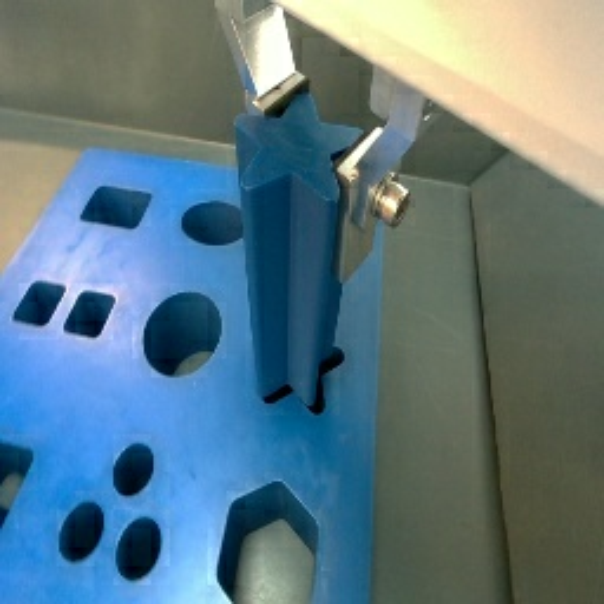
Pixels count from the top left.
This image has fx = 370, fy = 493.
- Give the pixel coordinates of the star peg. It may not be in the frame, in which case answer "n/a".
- x=289, y=260
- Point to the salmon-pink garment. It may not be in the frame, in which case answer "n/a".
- n/a
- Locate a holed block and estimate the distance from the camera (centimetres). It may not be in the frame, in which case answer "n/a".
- x=142, y=355, 19.7 centimetres
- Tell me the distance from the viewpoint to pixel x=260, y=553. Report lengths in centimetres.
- 19.9 centimetres.
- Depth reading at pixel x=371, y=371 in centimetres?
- 19.4 centimetres.
